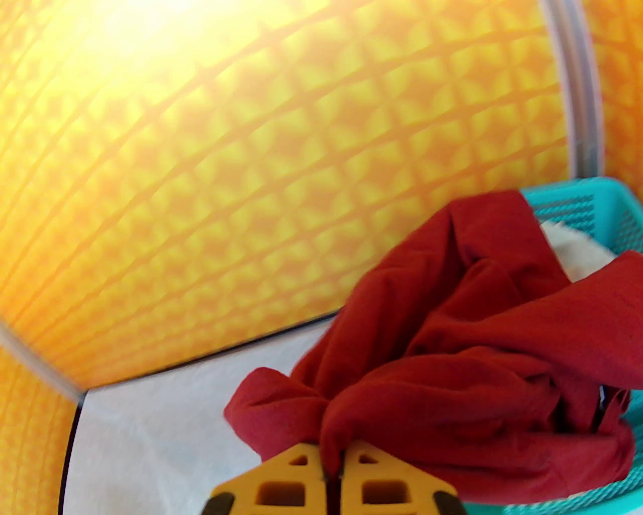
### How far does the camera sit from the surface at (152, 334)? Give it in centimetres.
52.4 centimetres

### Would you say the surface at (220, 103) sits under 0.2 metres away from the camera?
Nope

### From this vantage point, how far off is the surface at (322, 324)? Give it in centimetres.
48.3 centimetres

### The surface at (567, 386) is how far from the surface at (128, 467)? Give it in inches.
24.4 inches

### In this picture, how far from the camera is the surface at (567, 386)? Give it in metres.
0.116 metres

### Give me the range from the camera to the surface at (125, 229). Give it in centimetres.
38.7 centimetres

